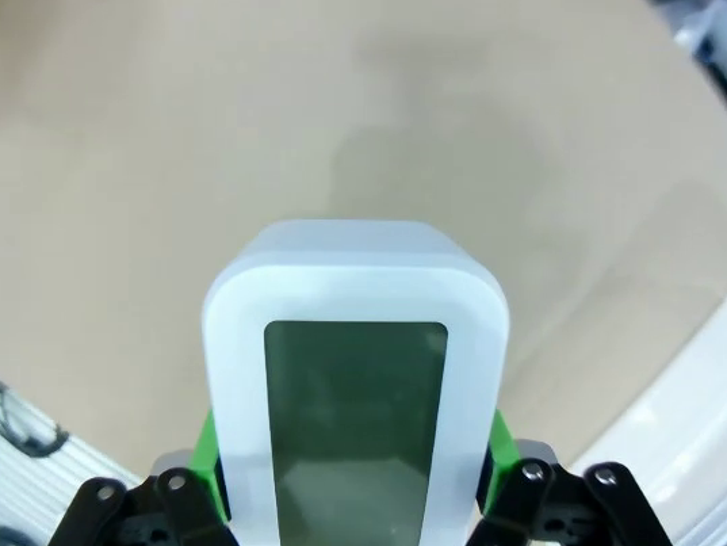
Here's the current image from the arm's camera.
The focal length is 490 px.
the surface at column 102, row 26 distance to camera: 0.279 meters
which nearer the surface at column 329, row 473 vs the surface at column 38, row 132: The surface at column 329, row 473
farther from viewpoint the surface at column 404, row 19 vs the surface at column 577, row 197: The surface at column 577, row 197
